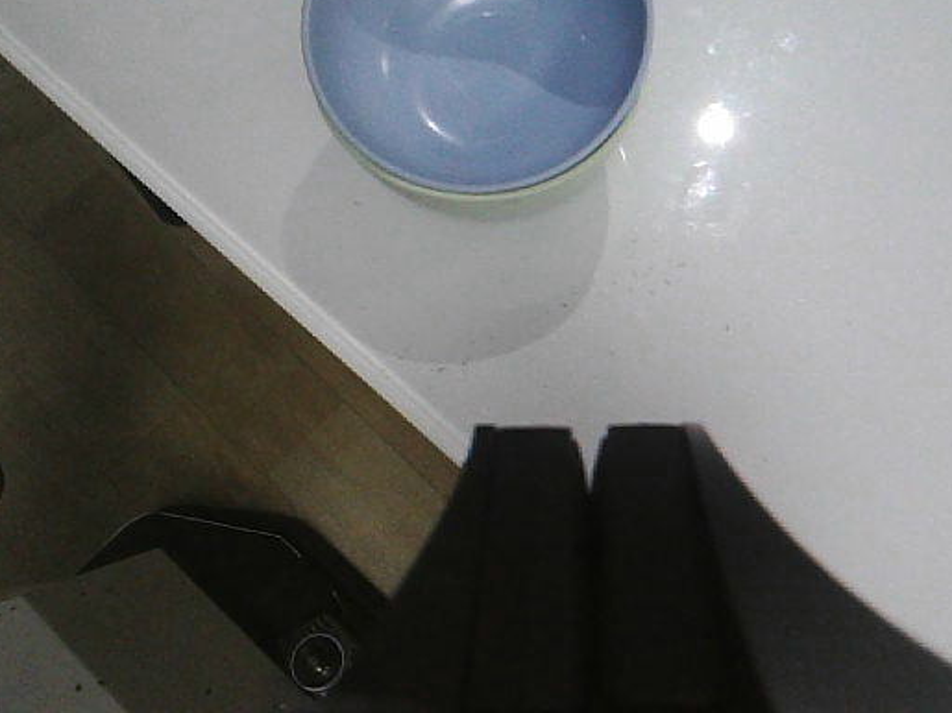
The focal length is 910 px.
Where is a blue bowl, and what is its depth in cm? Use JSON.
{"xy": [477, 2], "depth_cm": 40.6}
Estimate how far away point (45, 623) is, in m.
0.66
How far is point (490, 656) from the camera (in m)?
0.08
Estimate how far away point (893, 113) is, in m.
0.43
